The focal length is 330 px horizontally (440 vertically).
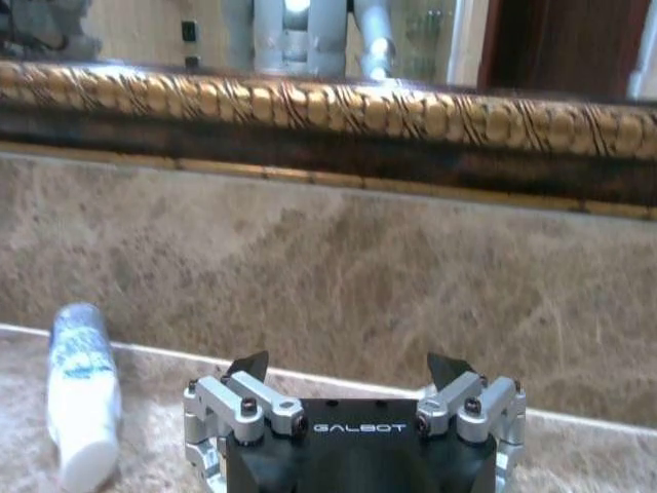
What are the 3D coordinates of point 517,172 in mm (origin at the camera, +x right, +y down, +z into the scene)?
(129, -42, 228)

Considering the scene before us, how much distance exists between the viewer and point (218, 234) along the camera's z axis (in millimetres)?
269

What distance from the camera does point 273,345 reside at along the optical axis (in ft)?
0.93

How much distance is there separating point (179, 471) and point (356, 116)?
0.20 m

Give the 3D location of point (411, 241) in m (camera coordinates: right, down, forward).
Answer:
(0.061, -0.007, 0.251)

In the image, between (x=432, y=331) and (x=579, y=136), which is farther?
(x=432, y=331)

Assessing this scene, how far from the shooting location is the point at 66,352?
9.13 inches

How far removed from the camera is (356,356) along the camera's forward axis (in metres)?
0.28

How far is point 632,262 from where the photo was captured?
234 millimetres

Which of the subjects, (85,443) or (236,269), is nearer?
(85,443)

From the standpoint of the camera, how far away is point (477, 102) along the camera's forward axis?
21.3 cm

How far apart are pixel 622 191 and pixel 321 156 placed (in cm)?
20.8

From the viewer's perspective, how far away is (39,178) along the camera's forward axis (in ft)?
0.91

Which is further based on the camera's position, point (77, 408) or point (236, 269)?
point (236, 269)

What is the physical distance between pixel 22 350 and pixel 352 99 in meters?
0.32

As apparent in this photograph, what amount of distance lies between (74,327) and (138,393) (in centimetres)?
6.1

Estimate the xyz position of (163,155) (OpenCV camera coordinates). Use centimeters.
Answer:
(-13.2, -5.9, 26.4)

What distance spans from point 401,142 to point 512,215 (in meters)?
0.09

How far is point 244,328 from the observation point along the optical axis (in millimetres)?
284

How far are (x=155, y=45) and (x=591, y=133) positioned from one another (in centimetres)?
102.1

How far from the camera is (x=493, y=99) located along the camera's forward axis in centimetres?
21.6
